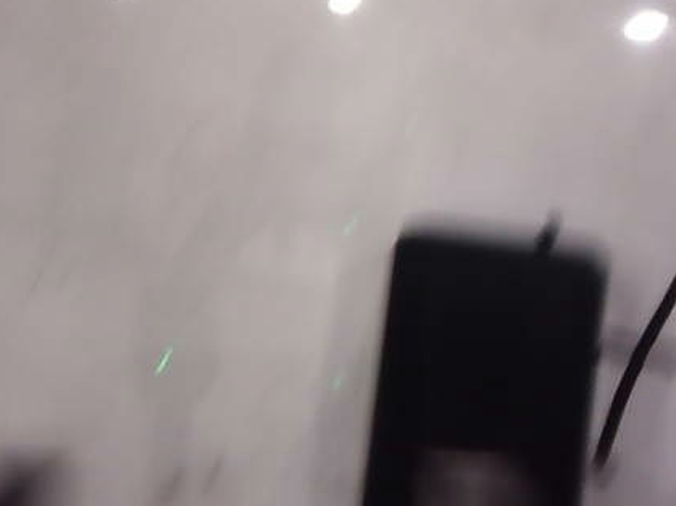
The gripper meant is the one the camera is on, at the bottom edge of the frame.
Q1. Does the hand's line of travel pass the eraser seen at <483, 392> at a distance of 30 millimetres or less? (yes/no)
A1. no

Q2. Does the hand's line of travel pass the whiteboard seen at <110, 134> at a distance of 30 millimetres or less? (yes/no)
A2. no

Q3. what's the forward distance to the whiteboard seen at <110, 134> from the fingertips along the gripper's axis
[mm] Say it as you would aloud.
A3. one hundred forty-one millimetres

